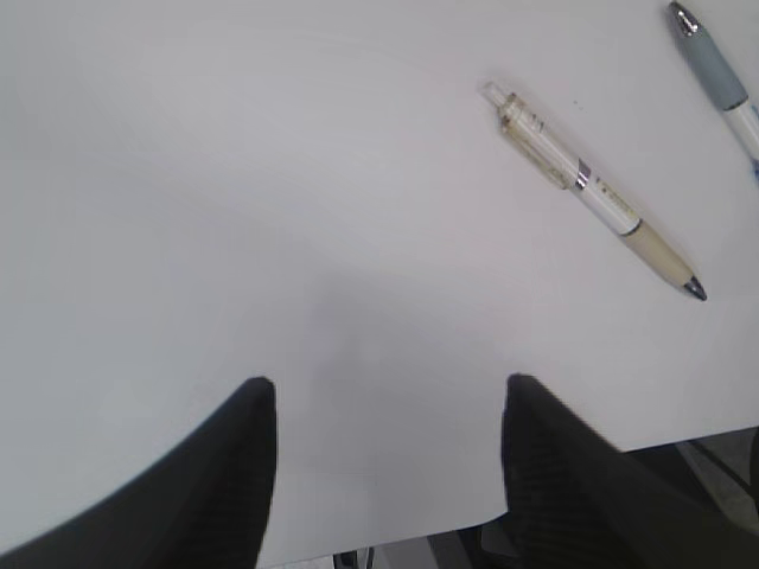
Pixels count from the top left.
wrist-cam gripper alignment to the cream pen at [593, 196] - 10 cm to the right; 0 cm up
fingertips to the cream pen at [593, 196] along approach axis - 16 cm
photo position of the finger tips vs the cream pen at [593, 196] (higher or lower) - lower
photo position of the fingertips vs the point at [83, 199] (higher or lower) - lower
